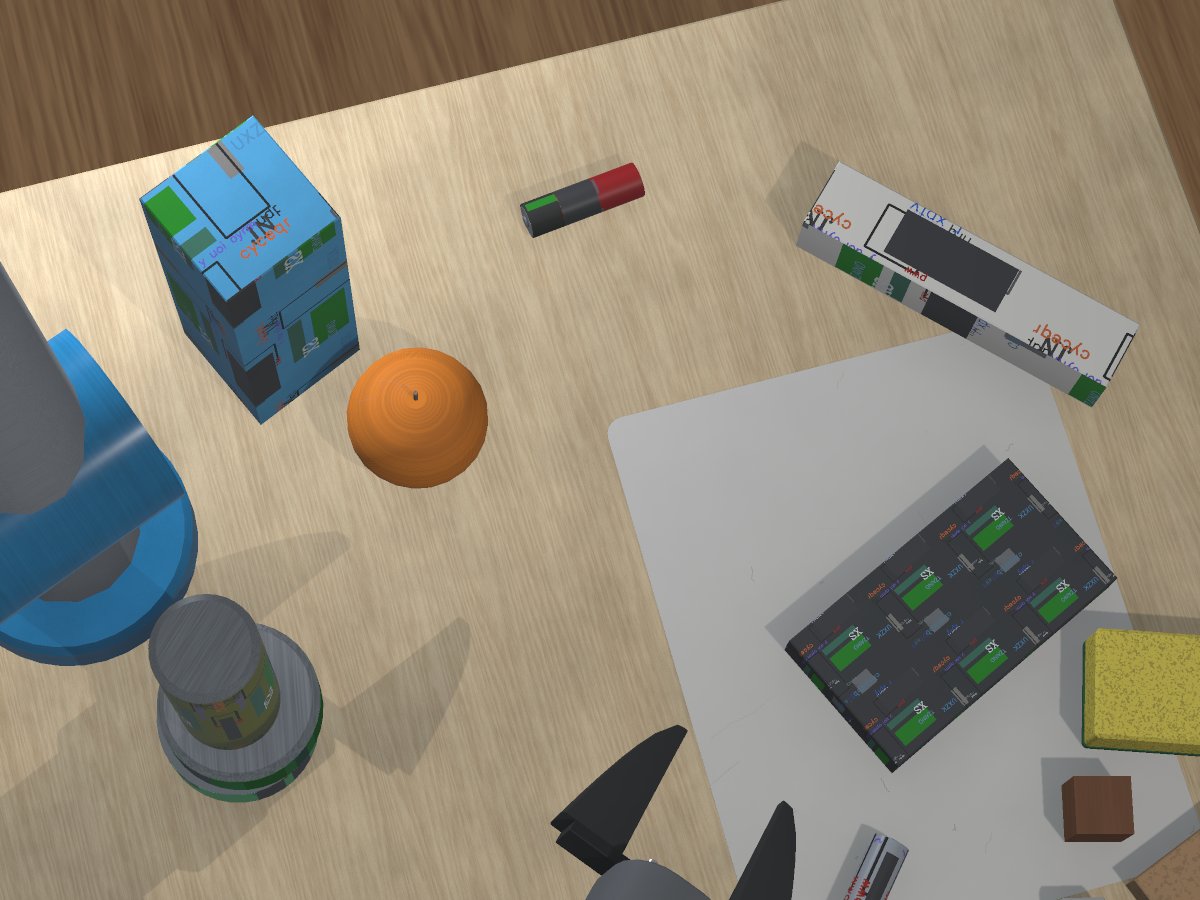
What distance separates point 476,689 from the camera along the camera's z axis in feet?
4.754

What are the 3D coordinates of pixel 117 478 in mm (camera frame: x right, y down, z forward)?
(-236, 14, 1290)

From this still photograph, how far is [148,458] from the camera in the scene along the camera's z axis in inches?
50.96

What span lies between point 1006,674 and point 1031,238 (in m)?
0.263

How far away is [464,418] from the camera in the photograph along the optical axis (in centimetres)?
142.7

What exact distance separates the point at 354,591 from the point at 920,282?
1.188ft

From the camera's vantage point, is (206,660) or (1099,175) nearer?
(206,660)

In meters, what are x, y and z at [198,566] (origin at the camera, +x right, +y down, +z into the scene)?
(-0.223, 0.065, 1.462)

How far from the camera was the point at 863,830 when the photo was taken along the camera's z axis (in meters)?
1.435

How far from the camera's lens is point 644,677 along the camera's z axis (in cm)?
145.5

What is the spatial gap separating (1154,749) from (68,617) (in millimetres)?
595

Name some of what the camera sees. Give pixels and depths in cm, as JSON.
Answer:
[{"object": "block", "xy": [1097, 809], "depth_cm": 141.2}, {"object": "battery", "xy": [582, 200], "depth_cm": 151.1}]

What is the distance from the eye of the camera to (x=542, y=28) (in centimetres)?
232.3

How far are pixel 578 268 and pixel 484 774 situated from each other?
0.981 ft

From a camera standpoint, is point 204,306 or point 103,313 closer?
point 204,306

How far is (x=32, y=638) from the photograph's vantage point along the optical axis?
1.411m

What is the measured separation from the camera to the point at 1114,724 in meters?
1.421

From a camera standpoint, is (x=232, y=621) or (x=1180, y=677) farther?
(x=1180, y=677)
